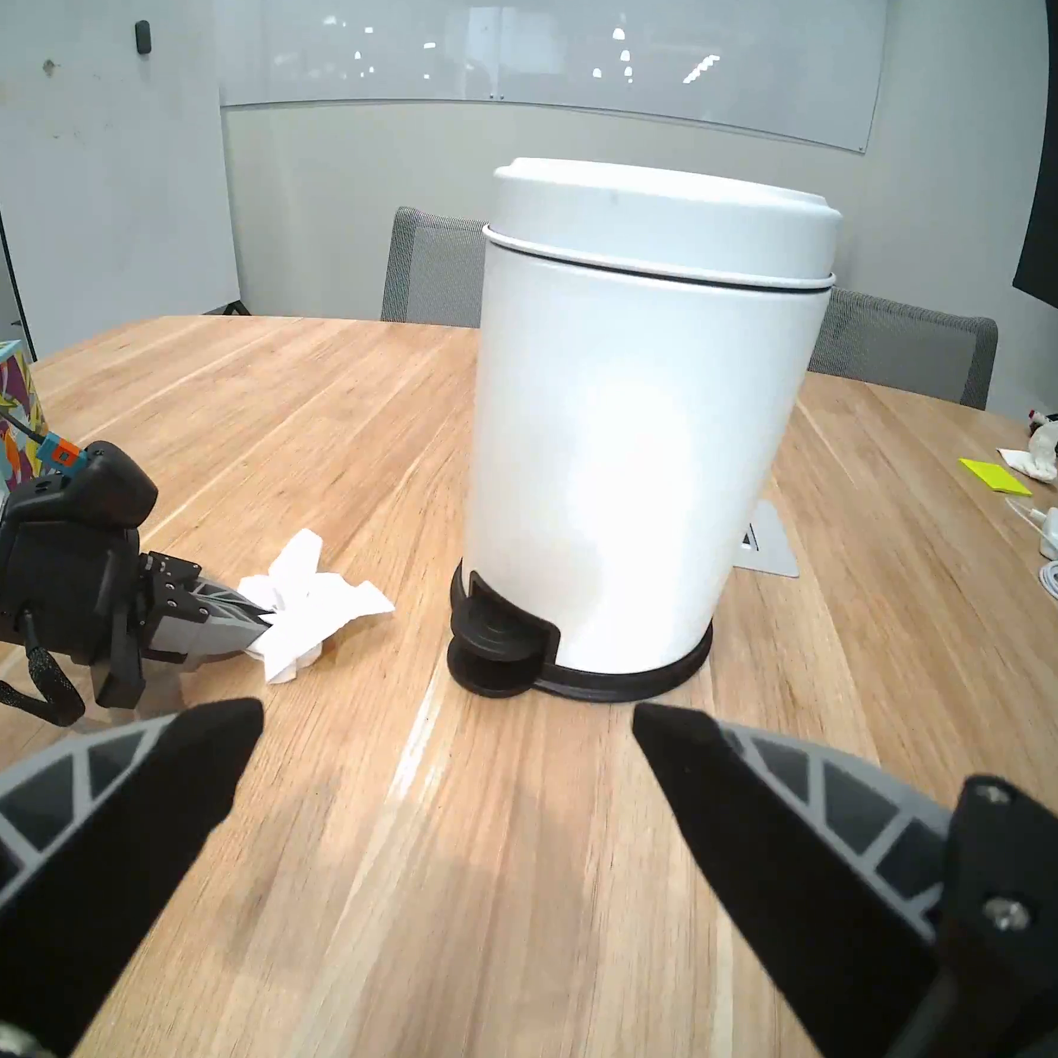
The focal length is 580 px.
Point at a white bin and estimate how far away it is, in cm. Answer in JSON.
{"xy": [651, 310], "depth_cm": 21.5}
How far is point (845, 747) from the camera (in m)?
0.31
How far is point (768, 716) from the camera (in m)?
0.33
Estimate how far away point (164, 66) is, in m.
1.91
